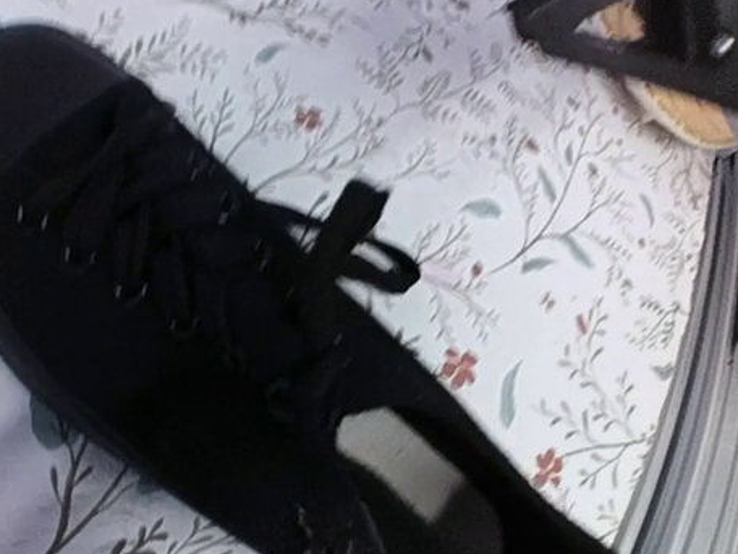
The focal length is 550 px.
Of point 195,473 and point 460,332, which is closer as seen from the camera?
point 195,473

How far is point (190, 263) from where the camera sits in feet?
0.41

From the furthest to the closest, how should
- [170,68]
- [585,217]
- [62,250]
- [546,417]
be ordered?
[585,217]
[546,417]
[170,68]
[62,250]

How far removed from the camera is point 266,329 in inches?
4.99

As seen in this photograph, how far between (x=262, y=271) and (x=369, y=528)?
0.232ft

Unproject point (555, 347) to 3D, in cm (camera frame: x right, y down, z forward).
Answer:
(8.9, 3.4, 25.2)

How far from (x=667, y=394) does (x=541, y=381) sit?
10.9cm

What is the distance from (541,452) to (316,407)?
0.465 ft

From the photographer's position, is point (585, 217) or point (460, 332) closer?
point (460, 332)

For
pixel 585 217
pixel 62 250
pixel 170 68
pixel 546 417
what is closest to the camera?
pixel 62 250

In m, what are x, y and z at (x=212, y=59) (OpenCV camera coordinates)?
(-0.067, -0.094, 0.219)

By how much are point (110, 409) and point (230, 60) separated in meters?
0.16

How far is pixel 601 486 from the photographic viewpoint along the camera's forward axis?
0.23 m

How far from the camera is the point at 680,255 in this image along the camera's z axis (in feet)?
1.16

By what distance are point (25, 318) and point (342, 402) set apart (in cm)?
8.2

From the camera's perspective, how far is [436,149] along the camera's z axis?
263 millimetres

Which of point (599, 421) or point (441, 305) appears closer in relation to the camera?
point (441, 305)

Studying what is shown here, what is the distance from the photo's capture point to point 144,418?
0.13 metres

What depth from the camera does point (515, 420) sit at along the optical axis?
224 millimetres

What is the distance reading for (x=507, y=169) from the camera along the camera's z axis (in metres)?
0.29

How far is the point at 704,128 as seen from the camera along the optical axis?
436 millimetres

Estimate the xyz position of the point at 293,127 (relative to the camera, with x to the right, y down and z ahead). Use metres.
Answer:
(-0.032, -0.063, 0.226)

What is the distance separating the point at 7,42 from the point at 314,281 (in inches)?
4.75
